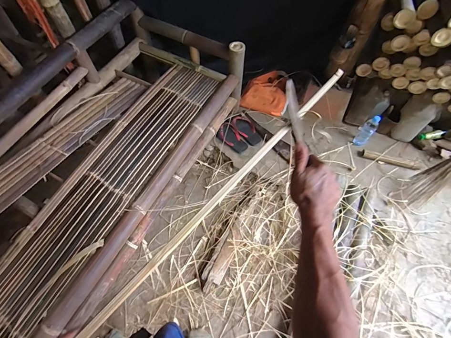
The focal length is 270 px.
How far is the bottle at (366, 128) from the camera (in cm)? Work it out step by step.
Edge pixels: (379, 115), (355, 145)
Physical size ≈ 21.6 cm
Size in the image = √((379 - 355)² + (145 - 115)²) = 38 px
Depth = focal length · physical size / size in the image = 270 · 21.6 / 38 = 153.5 cm
